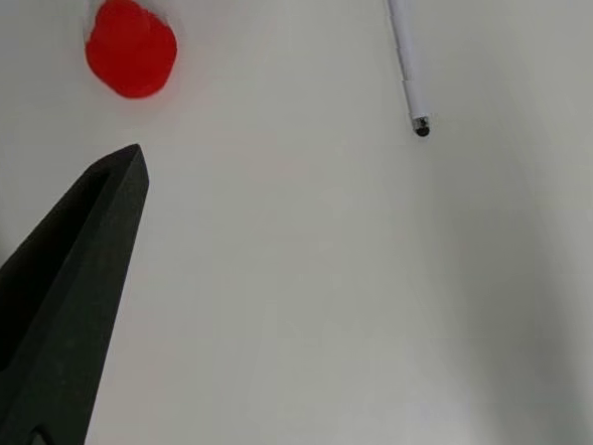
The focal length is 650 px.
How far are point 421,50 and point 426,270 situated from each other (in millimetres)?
129

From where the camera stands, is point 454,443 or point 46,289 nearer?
point 46,289

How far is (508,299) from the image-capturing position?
37.3 centimetres

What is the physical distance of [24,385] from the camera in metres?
0.075

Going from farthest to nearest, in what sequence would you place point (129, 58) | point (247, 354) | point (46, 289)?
point (247, 354)
point (129, 58)
point (46, 289)

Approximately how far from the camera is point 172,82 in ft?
1.198

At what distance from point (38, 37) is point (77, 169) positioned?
75 millimetres

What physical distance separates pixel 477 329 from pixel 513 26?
18.4 cm

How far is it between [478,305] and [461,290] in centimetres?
1.3

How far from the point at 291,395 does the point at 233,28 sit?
0.681 feet

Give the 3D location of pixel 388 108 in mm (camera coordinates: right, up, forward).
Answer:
(54, 67, 373)

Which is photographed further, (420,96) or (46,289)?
(420,96)

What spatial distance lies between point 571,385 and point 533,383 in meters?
0.024

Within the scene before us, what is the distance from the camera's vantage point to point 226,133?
366mm

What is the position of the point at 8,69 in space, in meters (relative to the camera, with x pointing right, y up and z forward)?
(-0.154, 0.082, 0.359)

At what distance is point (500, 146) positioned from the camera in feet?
1.237

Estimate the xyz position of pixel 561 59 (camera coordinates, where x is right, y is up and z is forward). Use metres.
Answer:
(0.163, 0.100, 0.382)

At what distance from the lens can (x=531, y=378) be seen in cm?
37.1

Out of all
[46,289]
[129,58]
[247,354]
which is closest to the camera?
[46,289]

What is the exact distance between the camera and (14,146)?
1.173 ft

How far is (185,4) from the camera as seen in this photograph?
14.47 inches

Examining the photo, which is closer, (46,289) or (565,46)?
(46,289)

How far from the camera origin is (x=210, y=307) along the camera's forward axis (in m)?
0.361
